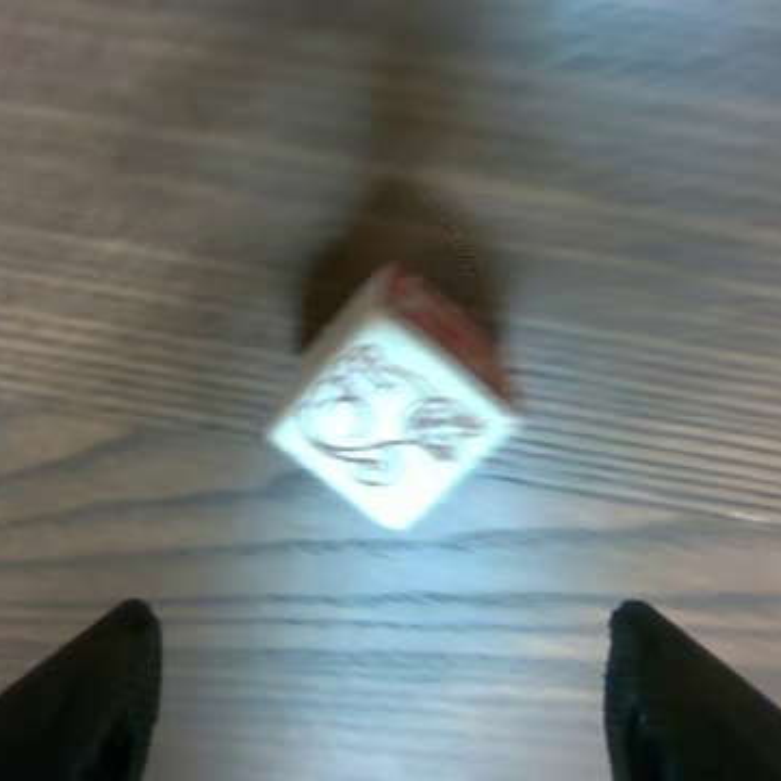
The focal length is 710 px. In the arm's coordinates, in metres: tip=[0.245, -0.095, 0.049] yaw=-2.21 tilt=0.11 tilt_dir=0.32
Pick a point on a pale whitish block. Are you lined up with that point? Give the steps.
Pale whitish block: pixel (398, 415)
Going straight down, the gripper lands at: (384, 522)
Error right in the image ≈ 0.002 m
Error up in the image ≈ 0.020 m
Image right, in the arm's axes = (cos(yaw), sin(yaw)) = (cos(-2.21), sin(-2.21)) = (-0.597, -0.803)
Image up, in the arm's axes = (-sin(yaw), cos(yaw)) = (0.803, -0.597)
Move = error right · image right + error up · image up = 0.002 · (-0.597, -0.803) + 0.020 · (0.803, -0.597) = (0.015, -0.014) m
Goal = tip + move = (0.245, -0.095) + (0.015, -0.014) = (0.260, -0.109) m
Distance to move = √(0.015² + (-0.014)²) = 0.021 m
Lined up (within 0.02 m)? 0.021 ≥ 0.02, so no
